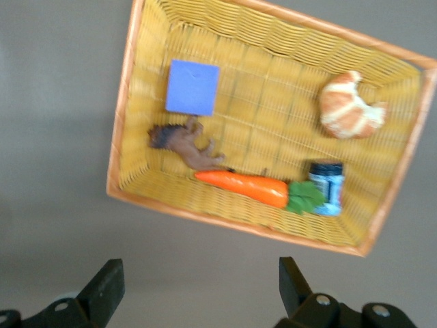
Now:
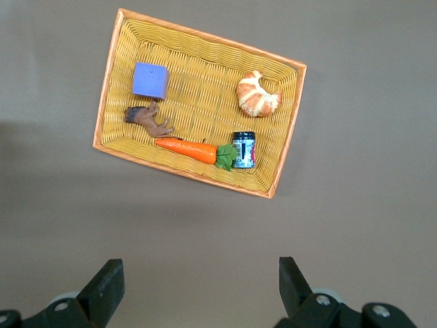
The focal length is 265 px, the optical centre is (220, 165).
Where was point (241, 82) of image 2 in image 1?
[330, 89]
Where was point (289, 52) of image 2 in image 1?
[396, 39]
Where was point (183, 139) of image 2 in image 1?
[234, 169]
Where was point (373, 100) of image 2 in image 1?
out of view
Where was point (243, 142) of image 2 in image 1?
[329, 179]
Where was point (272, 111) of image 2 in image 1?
[373, 132]
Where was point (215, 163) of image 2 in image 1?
[284, 207]
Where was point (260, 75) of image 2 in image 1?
[359, 78]
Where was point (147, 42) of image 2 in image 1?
[183, 22]
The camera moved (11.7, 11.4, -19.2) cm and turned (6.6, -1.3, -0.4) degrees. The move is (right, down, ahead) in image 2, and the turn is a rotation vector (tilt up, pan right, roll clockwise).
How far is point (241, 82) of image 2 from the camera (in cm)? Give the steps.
Match in image 1: (330, 89)
Lens distortion: small
Without the rotation = (330, 89) rotated by (-6.6, 1.3, 0.4) degrees = (335, 121)
Shift in x = 335 - 241 = 94 px
Pixels from centre = 335 - 220 = 115 px
Depth = (focal length · move right - pixels from centre · move ahead) / shift = (265 · 11.7 - 115 · (-19.2)) / 94 = (3100.5 - (-2208)) / 94 = 5308.5 / 94 = 56.5 cm
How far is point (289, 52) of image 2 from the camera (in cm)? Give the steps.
Match in image 1: (396, 39)
Lens distortion: small
Without the rotation = (396, 39) rotated by (-6.6, 1.3, 0.4) degrees = (397, 74)
Shift in x = 397 - 289 = 108 px
Pixels from centre = 397 - 220 = 177 px
Depth = (focal length · move right - pixels from centre · move ahead) / shift = (265 · 11.7 - 177 · (-19.2)) / 108 = (3100.5 - (-3398.4)) / 108 = 6498.9 / 108 = 60.2 cm
